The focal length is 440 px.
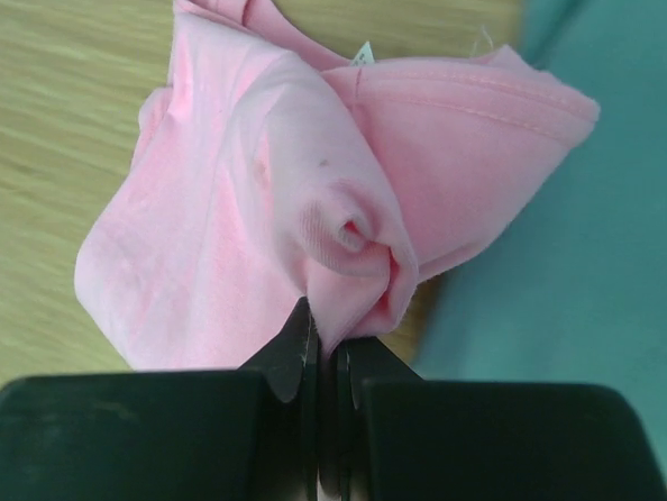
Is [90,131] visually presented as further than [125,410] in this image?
Yes

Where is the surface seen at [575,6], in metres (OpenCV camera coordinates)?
(0.106, -0.107, 0.191)

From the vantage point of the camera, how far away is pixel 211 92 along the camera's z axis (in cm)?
23.6

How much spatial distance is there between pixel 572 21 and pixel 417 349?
16.9cm

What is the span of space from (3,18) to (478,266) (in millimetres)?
348

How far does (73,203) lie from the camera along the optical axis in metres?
0.30

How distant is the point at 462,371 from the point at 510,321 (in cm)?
3.2

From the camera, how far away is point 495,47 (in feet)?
0.71

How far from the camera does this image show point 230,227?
219mm

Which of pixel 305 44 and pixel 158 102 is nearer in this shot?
pixel 305 44

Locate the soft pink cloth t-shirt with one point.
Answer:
(258, 189)

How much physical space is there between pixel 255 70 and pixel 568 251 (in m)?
0.17

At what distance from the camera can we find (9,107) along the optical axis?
0.31 metres

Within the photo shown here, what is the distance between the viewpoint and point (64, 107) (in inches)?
11.56

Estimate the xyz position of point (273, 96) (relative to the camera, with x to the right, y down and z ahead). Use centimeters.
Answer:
(-2.2, -5.8, 16.5)

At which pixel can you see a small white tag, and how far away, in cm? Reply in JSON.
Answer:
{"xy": [363, 52], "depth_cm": 23.5}

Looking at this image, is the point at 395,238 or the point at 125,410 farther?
the point at 395,238

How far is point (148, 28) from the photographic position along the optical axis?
0.27 metres

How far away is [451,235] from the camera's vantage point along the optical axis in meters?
0.14
